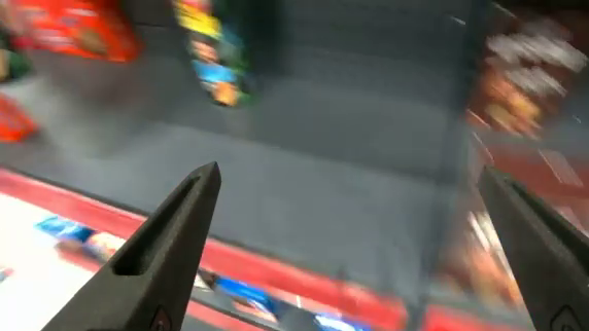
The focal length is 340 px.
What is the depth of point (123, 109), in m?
0.499
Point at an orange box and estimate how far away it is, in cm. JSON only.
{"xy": [78, 27], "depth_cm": 54.1}
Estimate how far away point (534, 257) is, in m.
0.091
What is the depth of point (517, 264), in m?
0.100
